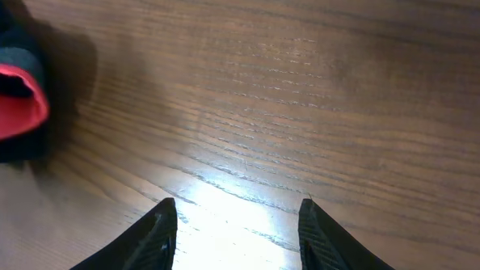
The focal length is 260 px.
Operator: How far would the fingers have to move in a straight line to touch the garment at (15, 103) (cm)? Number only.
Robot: 26
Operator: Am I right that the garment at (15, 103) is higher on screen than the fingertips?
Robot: yes
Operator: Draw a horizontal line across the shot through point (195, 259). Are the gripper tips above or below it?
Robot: above
